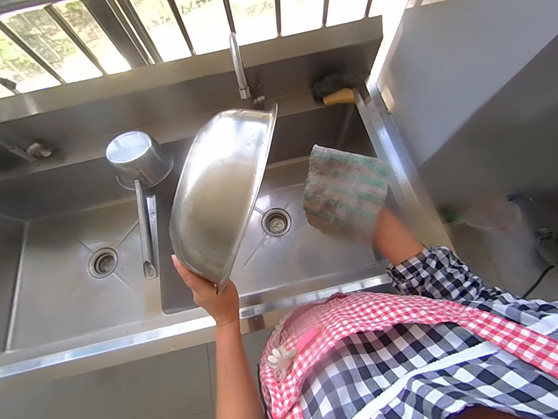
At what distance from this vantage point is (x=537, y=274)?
118.8 centimetres

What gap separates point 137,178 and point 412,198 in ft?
2.437

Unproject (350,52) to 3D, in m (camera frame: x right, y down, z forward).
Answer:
(0.218, -0.479, 0.729)

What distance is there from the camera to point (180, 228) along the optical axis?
12.60 inches

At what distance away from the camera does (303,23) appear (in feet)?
2.002

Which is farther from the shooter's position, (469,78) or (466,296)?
(469,78)

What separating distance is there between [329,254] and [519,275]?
3.389ft

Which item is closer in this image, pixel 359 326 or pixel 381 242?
pixel 359 326

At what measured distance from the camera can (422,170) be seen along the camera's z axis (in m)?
1.095

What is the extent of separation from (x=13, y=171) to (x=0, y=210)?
0.301m

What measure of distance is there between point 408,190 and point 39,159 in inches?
42.82

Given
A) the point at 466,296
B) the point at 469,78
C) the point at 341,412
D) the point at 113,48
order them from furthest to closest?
the point at 113,48 → the point at 469,78 → the point at 466,296 → the point at 341,412

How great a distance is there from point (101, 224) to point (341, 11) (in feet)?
3.894

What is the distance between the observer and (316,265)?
1127 millimetres

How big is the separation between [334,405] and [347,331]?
6.5 centimetres

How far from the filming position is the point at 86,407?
122.5 centimetres

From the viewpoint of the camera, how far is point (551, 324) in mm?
197

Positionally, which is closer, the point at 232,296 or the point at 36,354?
the point at 232,296

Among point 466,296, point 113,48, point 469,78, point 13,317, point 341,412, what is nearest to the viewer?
point 341,412

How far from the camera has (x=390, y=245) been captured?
15.58 inches

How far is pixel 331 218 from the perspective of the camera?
45.0 centimetres

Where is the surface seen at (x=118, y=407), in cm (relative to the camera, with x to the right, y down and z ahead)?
(-85.7, 105.7, 127.4)

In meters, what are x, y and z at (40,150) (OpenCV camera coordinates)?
(-0.721, -0.177, 0.721)
